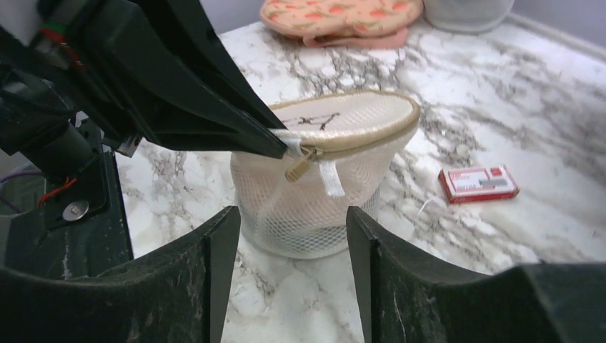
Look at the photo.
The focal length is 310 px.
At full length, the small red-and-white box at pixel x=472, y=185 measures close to 7.5 centimetres.
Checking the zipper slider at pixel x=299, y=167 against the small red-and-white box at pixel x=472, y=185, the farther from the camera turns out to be the small red-and-white box.
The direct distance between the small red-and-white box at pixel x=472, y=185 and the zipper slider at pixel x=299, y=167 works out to 23.3 centimetres.
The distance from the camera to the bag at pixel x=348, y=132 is 19.2 centimetres.
